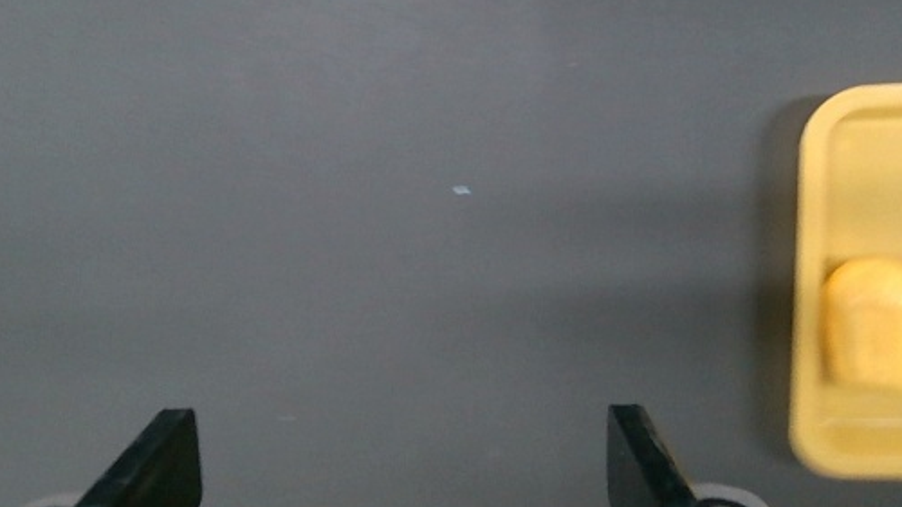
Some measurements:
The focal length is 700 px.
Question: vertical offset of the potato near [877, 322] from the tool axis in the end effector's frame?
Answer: down by 45 millimeters

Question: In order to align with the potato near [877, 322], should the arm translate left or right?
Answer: right

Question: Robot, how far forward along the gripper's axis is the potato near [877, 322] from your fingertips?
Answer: about 266 millimeters

